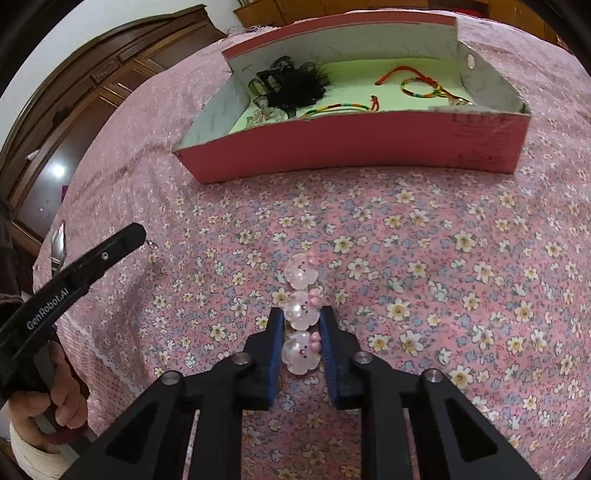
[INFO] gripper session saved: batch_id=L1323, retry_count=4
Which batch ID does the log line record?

L1323

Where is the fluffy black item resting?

Inside the open red box

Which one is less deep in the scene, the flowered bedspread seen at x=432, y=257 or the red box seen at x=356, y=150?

The flowered bedspread.

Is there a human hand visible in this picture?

Yes, part of a hand can be seen at the left side.

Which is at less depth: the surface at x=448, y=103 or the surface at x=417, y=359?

The surface at x=417, y=359.

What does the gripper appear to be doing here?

It seems to be picking up a pink beaded accessory from the floral cloth.

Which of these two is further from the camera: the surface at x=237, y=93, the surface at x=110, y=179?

The surface at x=110, y=179.

